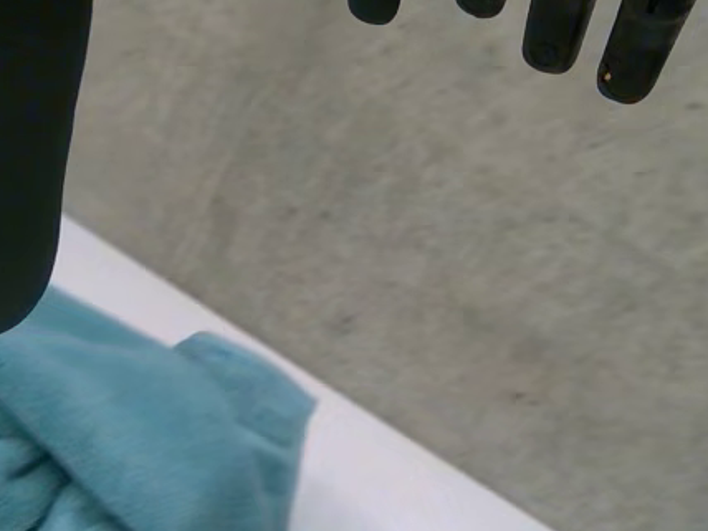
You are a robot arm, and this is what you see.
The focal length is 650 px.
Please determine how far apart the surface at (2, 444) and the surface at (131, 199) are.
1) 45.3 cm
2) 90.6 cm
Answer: 1
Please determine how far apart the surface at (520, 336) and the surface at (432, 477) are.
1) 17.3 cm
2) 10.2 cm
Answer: 1
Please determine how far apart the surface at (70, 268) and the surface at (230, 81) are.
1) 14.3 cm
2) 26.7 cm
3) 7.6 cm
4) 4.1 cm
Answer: 2
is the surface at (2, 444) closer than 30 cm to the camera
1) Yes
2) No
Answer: 2
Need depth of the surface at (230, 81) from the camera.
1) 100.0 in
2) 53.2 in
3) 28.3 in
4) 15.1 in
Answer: 3
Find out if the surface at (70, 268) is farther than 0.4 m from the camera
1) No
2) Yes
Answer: 2
